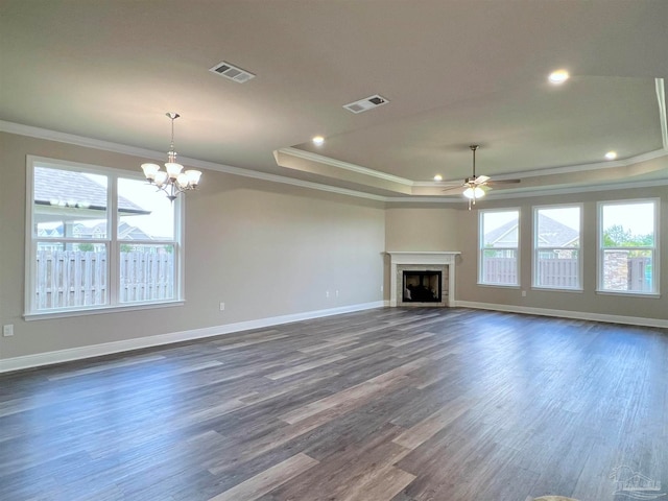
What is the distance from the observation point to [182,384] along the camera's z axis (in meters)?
3.72

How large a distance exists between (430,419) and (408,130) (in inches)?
140

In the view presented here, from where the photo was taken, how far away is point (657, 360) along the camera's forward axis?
4656 mm

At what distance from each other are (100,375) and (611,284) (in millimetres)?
8846

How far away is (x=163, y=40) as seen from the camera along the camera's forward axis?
245 centimetres

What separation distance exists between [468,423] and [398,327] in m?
3.73

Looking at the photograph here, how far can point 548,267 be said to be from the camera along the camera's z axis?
809cm

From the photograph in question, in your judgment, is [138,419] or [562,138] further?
[562,138]

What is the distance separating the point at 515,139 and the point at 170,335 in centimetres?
585

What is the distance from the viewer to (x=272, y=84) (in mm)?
3109

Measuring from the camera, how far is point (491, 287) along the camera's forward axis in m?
8.89

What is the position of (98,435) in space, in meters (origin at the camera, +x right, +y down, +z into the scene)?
(-1.75, 1.38, 2.69)

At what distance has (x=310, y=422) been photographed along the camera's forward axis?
2.92m

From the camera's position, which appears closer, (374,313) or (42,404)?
(42,404)

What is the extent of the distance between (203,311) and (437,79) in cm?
475

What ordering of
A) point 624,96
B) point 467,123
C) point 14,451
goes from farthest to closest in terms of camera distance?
point 467,123 > point 624,96 > point 14,451

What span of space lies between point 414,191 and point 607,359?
523cm

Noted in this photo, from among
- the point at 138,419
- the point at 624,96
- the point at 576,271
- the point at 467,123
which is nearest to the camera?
the point at 138,419

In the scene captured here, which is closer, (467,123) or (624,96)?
(624,96)

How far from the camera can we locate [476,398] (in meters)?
3.42

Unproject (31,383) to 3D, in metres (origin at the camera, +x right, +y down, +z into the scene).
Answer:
(-3.11, 1.37, 3.73)

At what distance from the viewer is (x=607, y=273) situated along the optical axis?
735 centimetres

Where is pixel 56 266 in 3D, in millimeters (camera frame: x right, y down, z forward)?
(-3442, 201, 4500)
